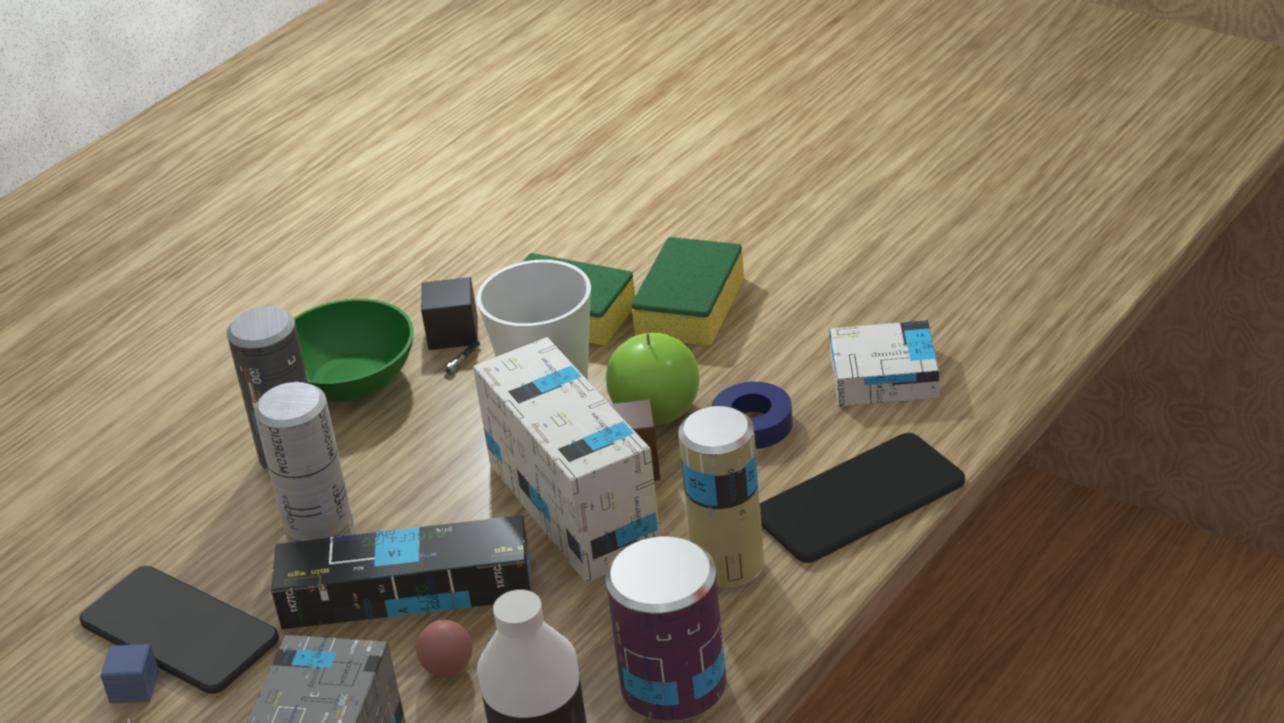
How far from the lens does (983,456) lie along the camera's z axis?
1673mm

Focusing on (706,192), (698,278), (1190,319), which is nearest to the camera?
(698,278)

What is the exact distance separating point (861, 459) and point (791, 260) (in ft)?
0.97

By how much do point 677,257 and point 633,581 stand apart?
0.50 metres

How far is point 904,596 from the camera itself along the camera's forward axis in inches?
98.23

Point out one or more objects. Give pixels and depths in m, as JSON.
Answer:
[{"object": "can", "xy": [667, 628], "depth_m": 1.421}]

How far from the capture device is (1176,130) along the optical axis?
2027 mm

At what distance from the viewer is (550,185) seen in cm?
205.2

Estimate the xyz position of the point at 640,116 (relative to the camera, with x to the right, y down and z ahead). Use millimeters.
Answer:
(-1, -242, 2140)

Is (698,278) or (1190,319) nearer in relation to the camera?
(698,278)

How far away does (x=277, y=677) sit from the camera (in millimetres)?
1436

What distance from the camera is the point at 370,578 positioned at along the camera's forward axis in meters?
1.56

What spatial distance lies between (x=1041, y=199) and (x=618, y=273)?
15.73 inches

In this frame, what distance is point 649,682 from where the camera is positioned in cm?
145.3

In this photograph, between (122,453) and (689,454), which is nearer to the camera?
(689,454)

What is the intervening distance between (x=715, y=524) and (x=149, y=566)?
44.4 centimetres

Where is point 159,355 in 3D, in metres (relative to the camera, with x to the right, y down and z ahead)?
(-0.421, -0.005, 1.887)

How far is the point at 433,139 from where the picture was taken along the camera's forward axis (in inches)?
84.33
